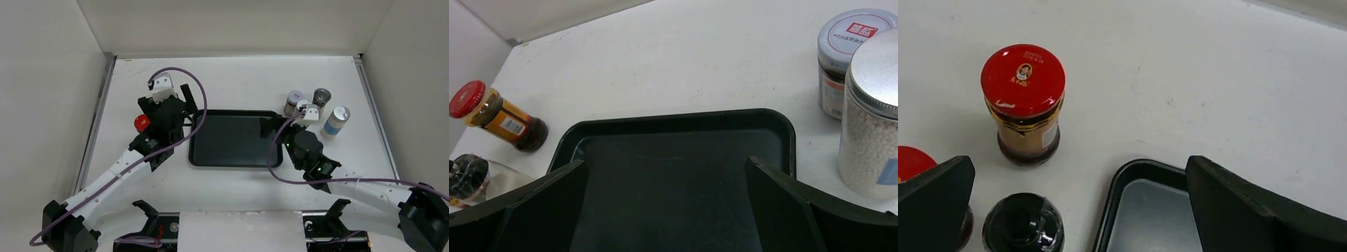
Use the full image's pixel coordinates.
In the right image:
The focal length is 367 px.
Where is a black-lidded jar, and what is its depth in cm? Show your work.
Location: (1022, 233)
Opposite edges: (982, 233), (1063, 233)
Apparent size = 1063 - 982 = 81 px
Real size ≈ 5.8 cm
Distance from the camera = focal length × real size / apparent size = 367 × 5.8 / 81 = 26.3 cm
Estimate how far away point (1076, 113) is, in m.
0.43
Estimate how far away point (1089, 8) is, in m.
0.50
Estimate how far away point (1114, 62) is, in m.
0.47
